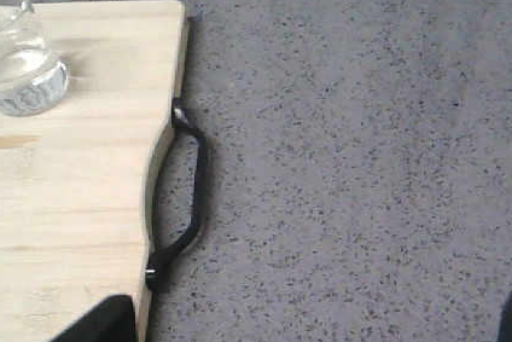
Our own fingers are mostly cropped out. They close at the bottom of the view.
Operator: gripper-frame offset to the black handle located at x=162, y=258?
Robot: left by 76 millimetres, down by 65 millimetres, forward by 150 millimetres
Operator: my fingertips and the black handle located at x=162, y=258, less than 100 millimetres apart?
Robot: no
